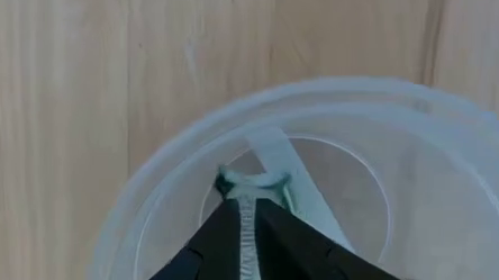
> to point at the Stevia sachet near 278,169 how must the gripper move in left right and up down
1.2 centimeters right and 0.7 centimeters up in the gripper's frame.
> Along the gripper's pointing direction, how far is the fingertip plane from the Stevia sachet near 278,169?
1.4 centimeters ahead.
